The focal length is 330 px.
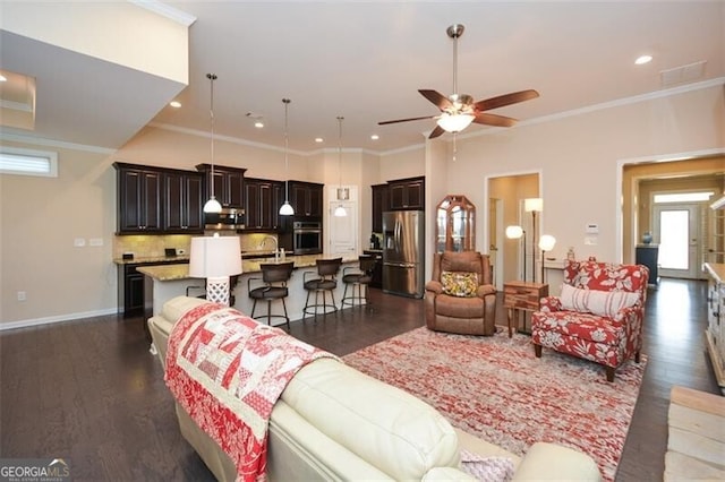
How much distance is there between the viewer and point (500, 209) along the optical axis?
24.0 feet

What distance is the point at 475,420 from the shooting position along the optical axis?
2.43 metres

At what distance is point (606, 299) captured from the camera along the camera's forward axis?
11.2ft

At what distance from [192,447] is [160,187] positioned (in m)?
4.73

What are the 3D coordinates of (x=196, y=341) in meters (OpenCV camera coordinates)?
(-0.72, 0.44, 1.45)

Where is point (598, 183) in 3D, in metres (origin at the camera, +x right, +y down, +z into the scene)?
(3.59, -0.87, 5.07)

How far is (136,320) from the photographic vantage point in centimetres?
502

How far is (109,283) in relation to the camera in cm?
549

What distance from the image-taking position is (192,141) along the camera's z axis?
20.7ft

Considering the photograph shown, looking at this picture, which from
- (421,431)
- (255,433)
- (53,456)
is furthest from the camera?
(53,456)

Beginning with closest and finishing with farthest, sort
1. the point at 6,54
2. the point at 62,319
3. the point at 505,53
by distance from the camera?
the point at 6,54, the point at 505,53, the point at 62,319

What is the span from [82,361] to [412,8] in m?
4.70

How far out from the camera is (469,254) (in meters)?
4.68

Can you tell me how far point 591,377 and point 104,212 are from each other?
6.99 metres

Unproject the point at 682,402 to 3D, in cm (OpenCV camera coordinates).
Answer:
(178, 90, 185)

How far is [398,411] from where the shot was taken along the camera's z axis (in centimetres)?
85

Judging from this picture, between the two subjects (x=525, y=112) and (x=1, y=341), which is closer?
(x=1, y=341)

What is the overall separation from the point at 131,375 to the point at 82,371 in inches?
21.3

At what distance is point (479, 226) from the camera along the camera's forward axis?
633 cm

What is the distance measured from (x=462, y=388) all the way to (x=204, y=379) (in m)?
2.29

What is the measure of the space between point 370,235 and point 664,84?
5.62 meters

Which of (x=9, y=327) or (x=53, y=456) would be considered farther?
(x=9, y=327)
